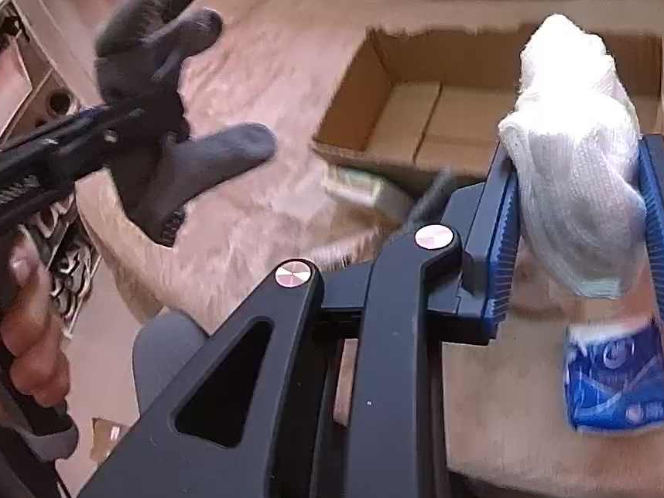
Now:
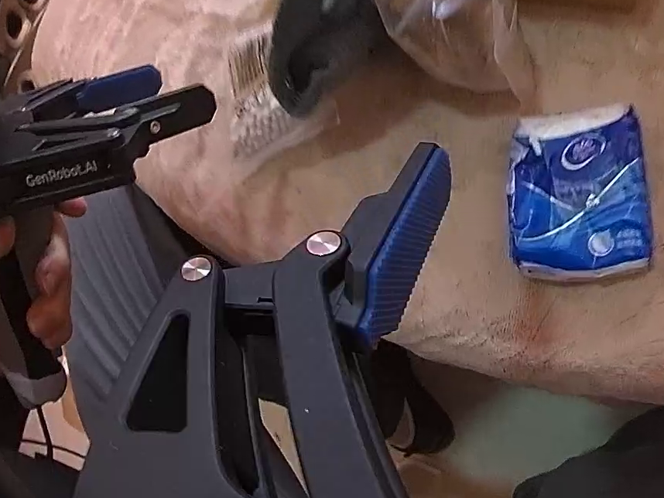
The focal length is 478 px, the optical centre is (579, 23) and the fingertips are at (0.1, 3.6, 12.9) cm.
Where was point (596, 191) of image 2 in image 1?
[629, 379]
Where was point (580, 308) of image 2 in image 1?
[621, 453]
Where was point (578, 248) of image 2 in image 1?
[618, 415]
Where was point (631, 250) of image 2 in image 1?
[656, 416]
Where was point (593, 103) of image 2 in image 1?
[624, 313]
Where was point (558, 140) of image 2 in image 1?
[599, 344]
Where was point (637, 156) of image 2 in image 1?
[658, 352]
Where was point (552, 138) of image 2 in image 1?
[595, 343]
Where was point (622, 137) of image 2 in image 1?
[647, 341]
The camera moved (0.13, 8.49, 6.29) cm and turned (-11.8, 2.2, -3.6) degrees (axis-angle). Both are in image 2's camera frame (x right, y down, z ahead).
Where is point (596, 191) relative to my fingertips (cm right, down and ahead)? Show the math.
In image 1: (629, 379)
Lens distortion: too large to triangulate
Depth ≈ 18.6 cm
Right of the camera ≈ 0.7 cm
Down from the camera ≈ 6.8 cm
Offset = (right, down, depth) − fingertips = (0.7, 6.8, 18.6) − (0.1, 3.6, 12.9) = (0.6, 3.2, 5.7) cm
Would closing now pinch that exact spot? no
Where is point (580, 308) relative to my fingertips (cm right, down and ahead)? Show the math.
In image 1: (621, 453)
Lens distortion: too large to triangulate
Depth ≈ 17.5 cm
Right of the camera ≈ 0.0 cm
Down from the camera ≈ 12.0 cm
Offset = (right, down, depth) − fingertips = (0.0, 12.0, 17.5) − (0.1, 3.6, 12.9) = (-0.1, 8.4, 4.6) cm
Would closing now pinch that exact spot? no
